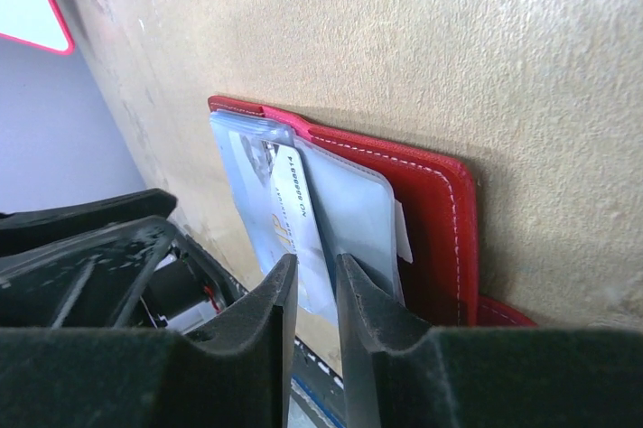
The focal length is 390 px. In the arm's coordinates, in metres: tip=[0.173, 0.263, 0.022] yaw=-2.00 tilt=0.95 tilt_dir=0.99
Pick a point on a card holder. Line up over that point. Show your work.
Card holder: pixel (429, 177)
Going straight down, the gripper lands at: (325, 255)
Error right in the image ≈ 0.033 m
Error up in the image ≈ 0.057 m
Image right, in the arm's axes = (cos(yaw), sin(yaw)) = (cos(-2.00), sin(-2.00)) = (-0.416, -0.909)
Image up, in the arm's axes = (-sin(yaw), cos(yaw)) = (0.909, -0.416)
Move = error right * image right + error up * image up = 0.033 * (-0.416, -0.909) + 0.057 * (0.909, -0.416) = (0.038, -0.054) m
Goal = tip + move = (0.173, 0.263) + (0.038, -0.054) = (0.211, 0.209) m
Length of the move = sqrt(0.038^2 + (-0.054)^2) = 0.066 m
Lined up to begin with (within 0.02 m)? 0.066 >= 0.02, so no
